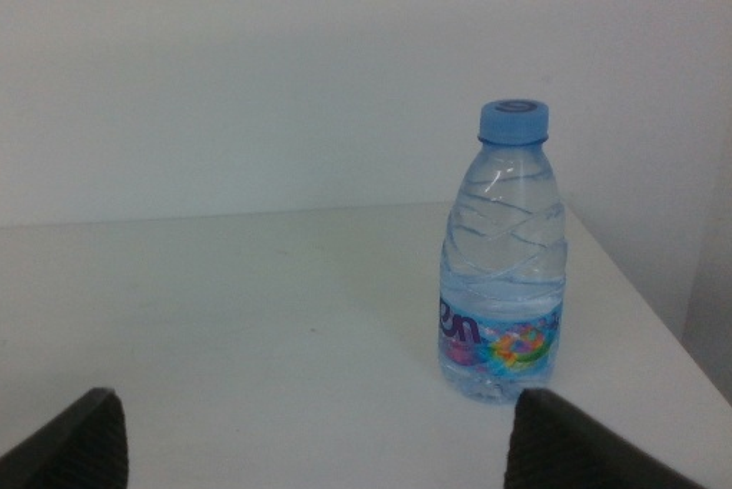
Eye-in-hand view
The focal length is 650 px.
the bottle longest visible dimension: 16.9 centimeters
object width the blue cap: 3.2 centimeters
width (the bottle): 6.3 centimeters
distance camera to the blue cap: 31.1 centimeters
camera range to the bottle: 33.4 centimeters
